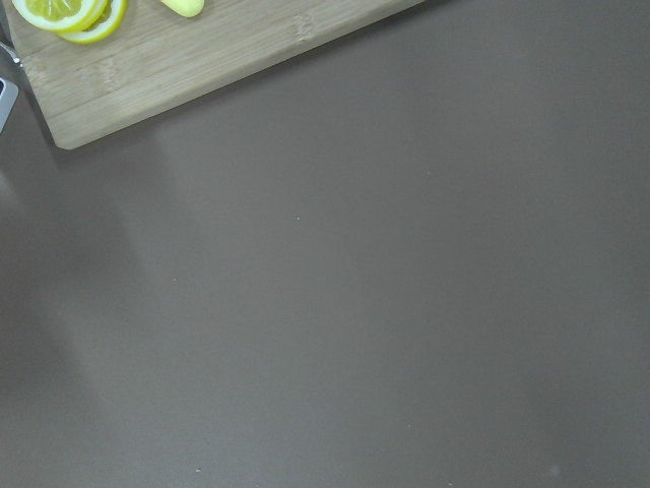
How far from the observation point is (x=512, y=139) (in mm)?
331

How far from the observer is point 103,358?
13.41 inches

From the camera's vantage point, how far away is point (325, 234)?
0.34 metres

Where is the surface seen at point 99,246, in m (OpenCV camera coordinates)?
(-0.161, 0.000, 0.337)

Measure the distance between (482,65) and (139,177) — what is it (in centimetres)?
25.4

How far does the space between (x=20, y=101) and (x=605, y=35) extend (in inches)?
16.29

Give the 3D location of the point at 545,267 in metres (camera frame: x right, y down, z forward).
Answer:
(0.157, 0.016, 0.335)

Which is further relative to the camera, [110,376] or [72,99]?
[110,376]

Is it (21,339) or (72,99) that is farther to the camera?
(21,339)

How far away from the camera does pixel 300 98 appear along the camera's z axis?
0.33 meters

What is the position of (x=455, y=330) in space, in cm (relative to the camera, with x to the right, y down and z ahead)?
(9.4, 6.1, 33.9)

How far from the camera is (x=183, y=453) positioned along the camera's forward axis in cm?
34.4

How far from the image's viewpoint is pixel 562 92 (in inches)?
13.00

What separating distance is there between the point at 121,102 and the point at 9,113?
0.09 metres

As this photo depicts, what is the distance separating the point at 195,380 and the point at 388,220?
0.594 ft

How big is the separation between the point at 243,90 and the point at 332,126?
0.221 ft

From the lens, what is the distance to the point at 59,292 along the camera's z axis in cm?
33.8

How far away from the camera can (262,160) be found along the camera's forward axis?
1.094 ft

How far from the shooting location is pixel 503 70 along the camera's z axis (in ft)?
1.08

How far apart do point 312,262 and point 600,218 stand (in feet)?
0.68
